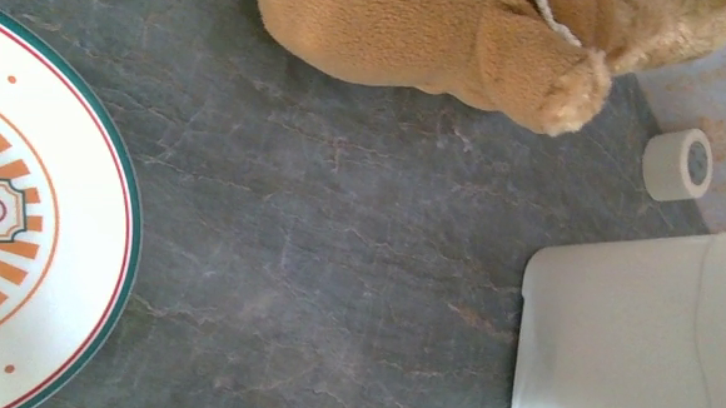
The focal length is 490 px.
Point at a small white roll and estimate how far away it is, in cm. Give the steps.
Location: (677, 164)
Opposite edges: (642, 168), (712, 162)
Size in the image = √((712 - 642)² + (168 - 162)²) = 70 px
True size ≈ 7.1 cm
Distance from the camera = focal length × true size / size in the image = 490 × 7.1 / 70 = 49.7 cm
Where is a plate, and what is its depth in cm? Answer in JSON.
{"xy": [25, 224], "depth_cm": 20.7}
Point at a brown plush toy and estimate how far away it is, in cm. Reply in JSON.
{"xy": [463, 36], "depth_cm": 23.8}
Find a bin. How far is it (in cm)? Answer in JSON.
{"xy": [626, 374], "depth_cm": 30.6}
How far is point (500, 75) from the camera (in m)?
0.242
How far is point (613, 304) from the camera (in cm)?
32.1
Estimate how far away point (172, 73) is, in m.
0.242
